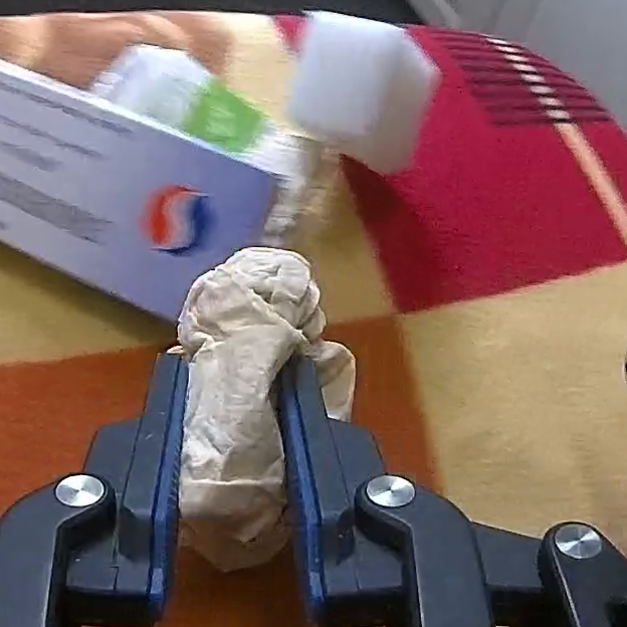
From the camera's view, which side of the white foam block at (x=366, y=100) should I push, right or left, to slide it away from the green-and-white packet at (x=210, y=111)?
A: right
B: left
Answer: B
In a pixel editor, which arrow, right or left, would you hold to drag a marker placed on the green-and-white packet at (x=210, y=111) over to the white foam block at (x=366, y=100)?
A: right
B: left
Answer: A
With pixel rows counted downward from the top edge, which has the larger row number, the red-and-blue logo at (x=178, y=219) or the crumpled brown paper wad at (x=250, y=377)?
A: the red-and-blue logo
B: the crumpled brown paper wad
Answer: B
